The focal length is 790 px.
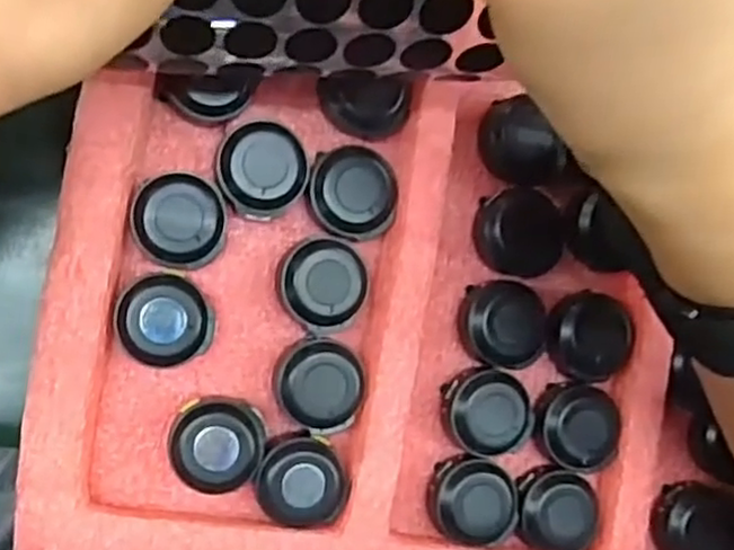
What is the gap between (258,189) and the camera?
24.2cm

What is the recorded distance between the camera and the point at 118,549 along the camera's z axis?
0.746 ft

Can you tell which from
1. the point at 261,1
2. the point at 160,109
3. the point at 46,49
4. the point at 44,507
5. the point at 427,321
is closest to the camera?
the point at 46,49

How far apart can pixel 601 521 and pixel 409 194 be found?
0.133 m

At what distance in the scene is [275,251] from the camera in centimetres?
25.6

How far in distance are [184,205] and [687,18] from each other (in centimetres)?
14.5

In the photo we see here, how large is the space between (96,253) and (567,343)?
0.527 feet

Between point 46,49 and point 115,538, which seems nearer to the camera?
point 46,49

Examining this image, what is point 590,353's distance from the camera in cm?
28.1

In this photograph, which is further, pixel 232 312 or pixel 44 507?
pixel 232 312

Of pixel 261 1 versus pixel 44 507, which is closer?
pixel 261 1

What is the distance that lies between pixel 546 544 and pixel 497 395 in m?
0.054

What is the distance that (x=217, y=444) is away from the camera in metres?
0.236

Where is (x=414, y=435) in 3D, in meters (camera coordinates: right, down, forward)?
(0.015, 0.055, 0.272)

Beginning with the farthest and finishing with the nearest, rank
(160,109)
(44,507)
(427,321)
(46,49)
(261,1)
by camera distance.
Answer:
1. (427,321)
2. (160,109)
3. (44,507)
4. (261,1)
5. (46,49)

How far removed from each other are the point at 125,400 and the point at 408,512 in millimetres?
104

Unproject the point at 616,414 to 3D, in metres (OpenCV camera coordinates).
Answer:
(0.086, 0.049, 0.286)

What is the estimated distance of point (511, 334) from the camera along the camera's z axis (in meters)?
0.272

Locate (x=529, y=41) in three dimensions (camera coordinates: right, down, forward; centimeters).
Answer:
(3.1, -4.6, 16.1)

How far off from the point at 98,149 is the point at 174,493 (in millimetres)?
111

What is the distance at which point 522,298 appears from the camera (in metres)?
0.277

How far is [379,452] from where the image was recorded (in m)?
0.252

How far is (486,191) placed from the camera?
280mm
